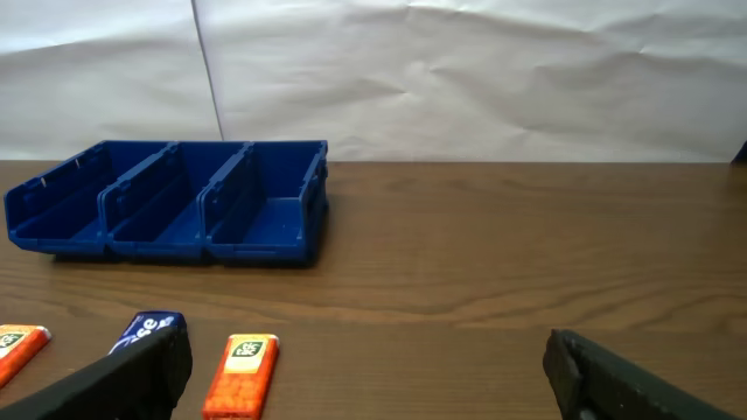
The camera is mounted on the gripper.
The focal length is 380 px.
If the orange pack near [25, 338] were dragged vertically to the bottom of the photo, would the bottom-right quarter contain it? no
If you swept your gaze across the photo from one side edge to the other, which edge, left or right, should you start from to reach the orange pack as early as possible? left
